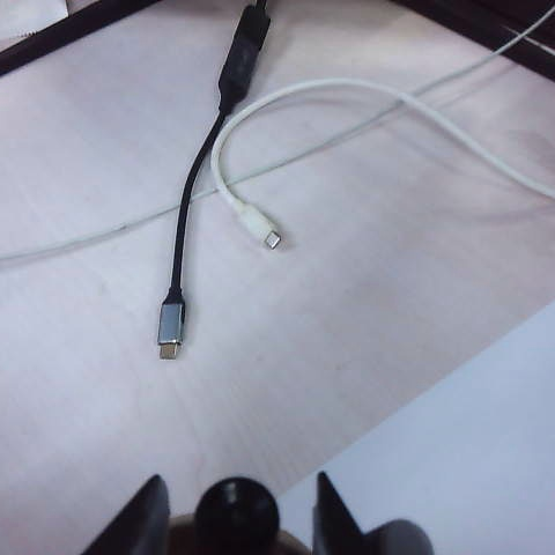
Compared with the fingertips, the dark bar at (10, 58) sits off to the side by 201 mm to the left.
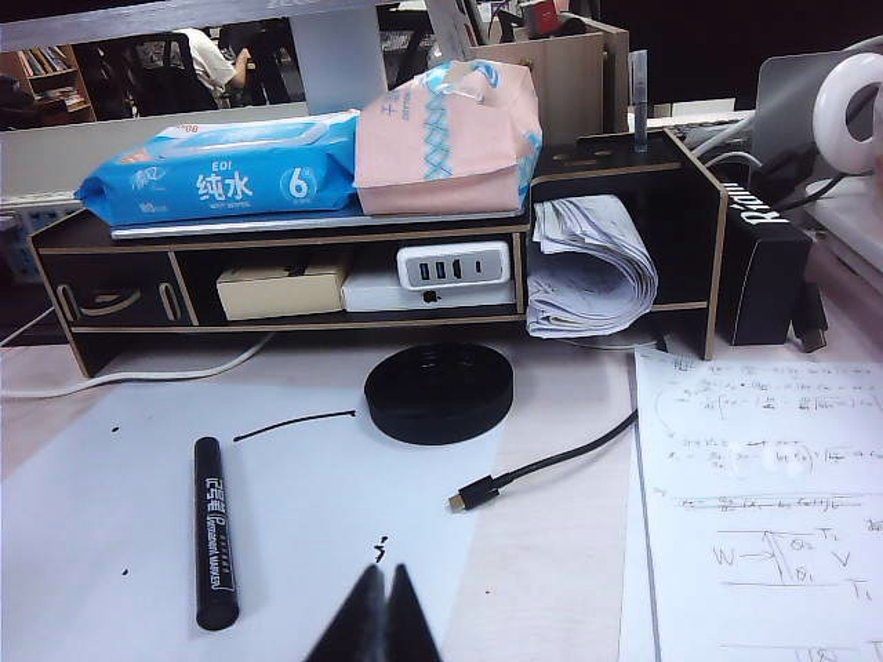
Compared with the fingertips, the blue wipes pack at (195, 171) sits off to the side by 171 mm to the left.
